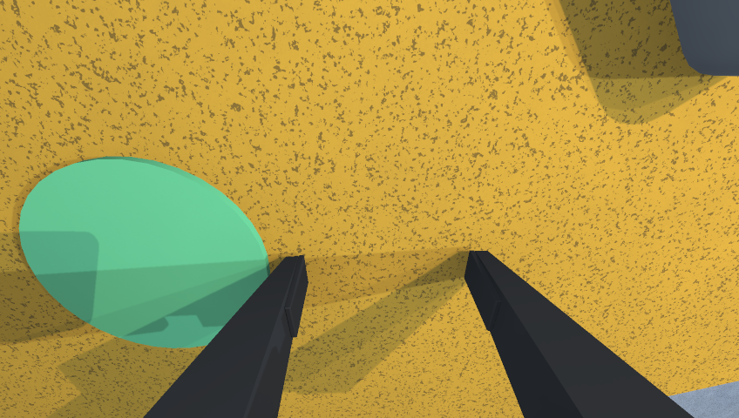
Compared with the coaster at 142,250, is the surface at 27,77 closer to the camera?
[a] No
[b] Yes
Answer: b
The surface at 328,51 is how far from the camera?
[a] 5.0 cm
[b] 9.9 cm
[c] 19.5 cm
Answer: b
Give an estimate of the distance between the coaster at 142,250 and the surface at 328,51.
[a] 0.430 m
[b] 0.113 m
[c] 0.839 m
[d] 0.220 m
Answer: b
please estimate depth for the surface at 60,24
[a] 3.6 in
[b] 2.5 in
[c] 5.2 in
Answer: a
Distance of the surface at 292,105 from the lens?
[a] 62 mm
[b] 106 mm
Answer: b
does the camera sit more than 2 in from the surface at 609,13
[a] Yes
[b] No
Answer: a
